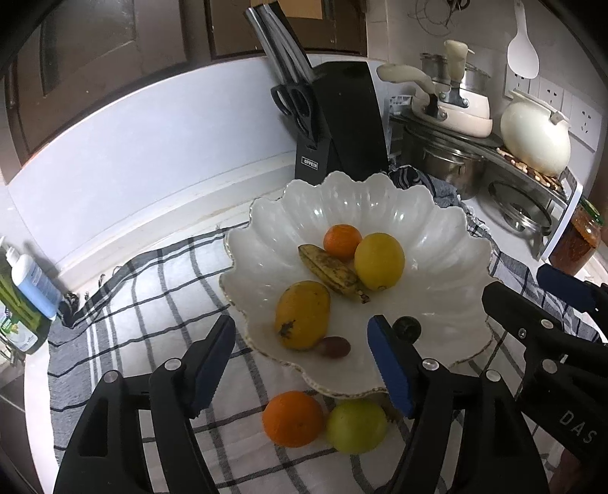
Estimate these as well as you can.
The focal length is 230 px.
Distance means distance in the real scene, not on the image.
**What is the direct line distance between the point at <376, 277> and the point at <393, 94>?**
About 38.2 cm

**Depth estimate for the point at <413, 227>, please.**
About 28.8 cm

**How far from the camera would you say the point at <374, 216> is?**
About 30.5 cm

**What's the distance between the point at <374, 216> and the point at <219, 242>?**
About 22.3 cm

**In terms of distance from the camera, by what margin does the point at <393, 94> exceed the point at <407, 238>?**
About 6.3 cm

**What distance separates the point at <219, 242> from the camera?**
About 32.7 cm

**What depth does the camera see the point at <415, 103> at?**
About 34.4 cm

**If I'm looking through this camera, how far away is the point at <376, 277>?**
About 22.1 cm

